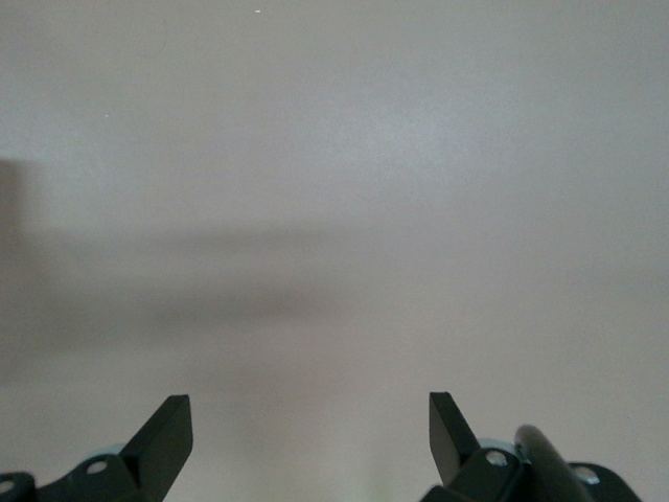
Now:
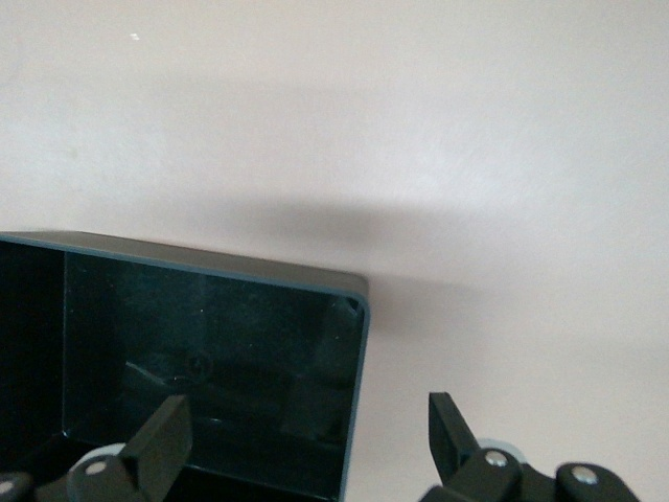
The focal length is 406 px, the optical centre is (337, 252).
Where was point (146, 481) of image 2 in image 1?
on the gripper
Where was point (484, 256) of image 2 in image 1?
[510, 134]
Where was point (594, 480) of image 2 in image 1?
on the gripper
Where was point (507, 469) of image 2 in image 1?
on the gripper
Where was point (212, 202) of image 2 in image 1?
[329, 123]
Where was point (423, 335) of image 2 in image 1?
[479, 191]
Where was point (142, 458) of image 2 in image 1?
on the gripper
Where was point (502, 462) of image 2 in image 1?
on the gripper
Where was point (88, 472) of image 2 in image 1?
on the gripper
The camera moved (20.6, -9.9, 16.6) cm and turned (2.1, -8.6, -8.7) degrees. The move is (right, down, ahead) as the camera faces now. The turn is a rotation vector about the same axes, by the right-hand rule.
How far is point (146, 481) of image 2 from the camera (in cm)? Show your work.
Same point in image 1: it moves with the camera, so can't triangulate
Depth ≈ 11.4 cm
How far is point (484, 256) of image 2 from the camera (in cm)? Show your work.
Same point in image 1: (510, 134)
Lens distortion: small
Without the rotation = (510, 134) rotated by (-2.1, 8.6, 8.7) degrees = (602, 175)
Parallax in x = 602 − 484 = 118 px
Pixels from centre = 602 − 337 = 265 px
Depth = (focal length × move right − pixels from centre × move ahead) ÷ parallax = (406 × 20.6 − 265 × 16.6) ÷ 118 = (8363.6 − 4399) ÷ 118 = 3964.6 ÷ 118 = 33.6 cm
